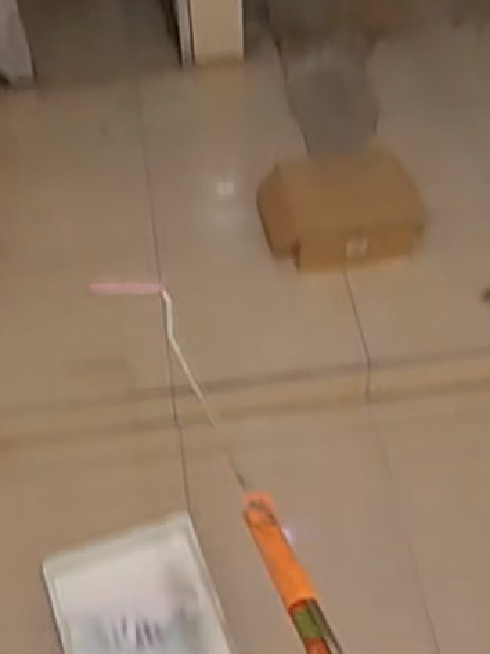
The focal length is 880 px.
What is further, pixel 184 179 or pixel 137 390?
pixel 184 179

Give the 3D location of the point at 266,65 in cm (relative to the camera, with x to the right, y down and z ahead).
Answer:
(5.7, -70.4, 242.4)

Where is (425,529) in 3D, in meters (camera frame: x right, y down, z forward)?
(0.342, 0.384, 1.669)

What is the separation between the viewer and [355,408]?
1737mm

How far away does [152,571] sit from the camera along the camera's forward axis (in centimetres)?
153.8

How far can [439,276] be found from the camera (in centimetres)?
189.3

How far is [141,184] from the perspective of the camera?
207.7cm

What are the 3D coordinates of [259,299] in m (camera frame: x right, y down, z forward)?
(0.030, -0.055, 1.836)

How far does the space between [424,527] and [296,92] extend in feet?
4.020

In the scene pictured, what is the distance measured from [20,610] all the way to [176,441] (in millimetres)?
427

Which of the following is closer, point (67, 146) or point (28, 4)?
point (67, 146)

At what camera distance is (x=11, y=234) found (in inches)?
78.47

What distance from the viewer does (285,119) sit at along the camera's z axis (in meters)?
2.283

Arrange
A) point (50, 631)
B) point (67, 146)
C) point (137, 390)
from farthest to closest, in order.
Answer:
point (67, 146) > point (137, 390) > point (50, 631)

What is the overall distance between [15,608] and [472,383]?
3.226ft

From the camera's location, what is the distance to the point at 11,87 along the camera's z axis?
94.52 inches

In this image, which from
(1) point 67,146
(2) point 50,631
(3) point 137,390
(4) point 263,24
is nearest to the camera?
(2) point 50,631

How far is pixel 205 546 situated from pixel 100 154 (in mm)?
1047

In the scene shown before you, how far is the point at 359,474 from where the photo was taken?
1.696m

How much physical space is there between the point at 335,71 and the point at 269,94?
204 millimetres

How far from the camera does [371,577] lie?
1593 mm

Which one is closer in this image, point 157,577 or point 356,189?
point 157,577

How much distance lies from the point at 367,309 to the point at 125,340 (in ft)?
1.649
